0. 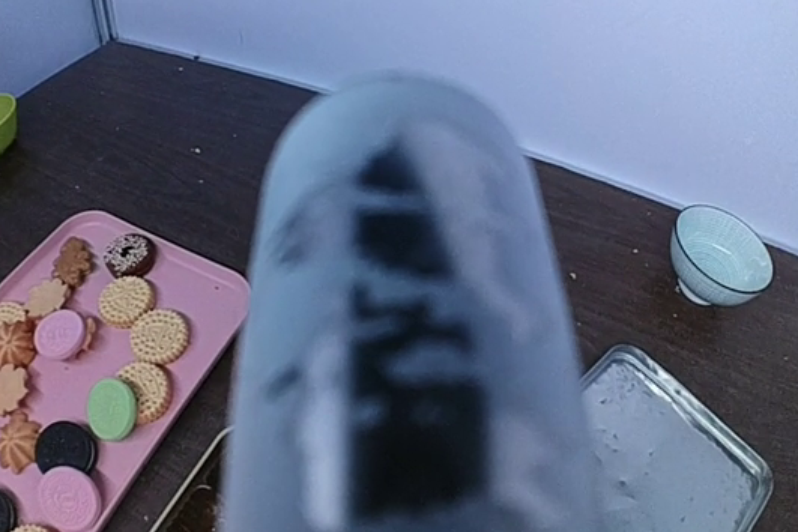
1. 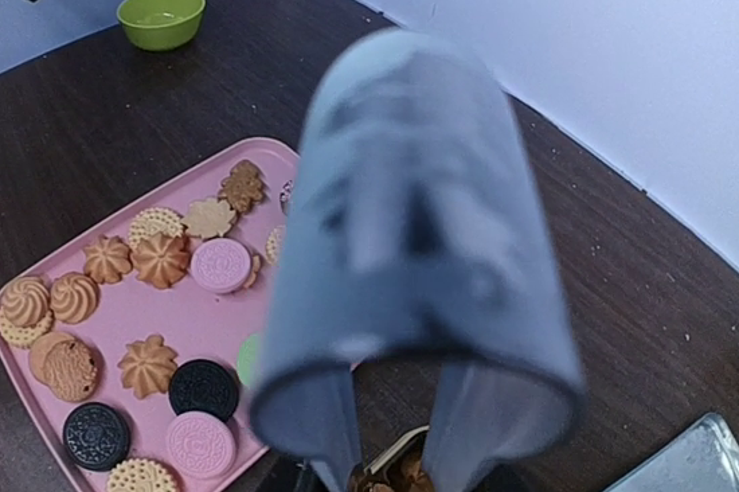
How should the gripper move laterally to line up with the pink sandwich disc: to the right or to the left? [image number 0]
left
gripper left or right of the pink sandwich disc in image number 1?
right
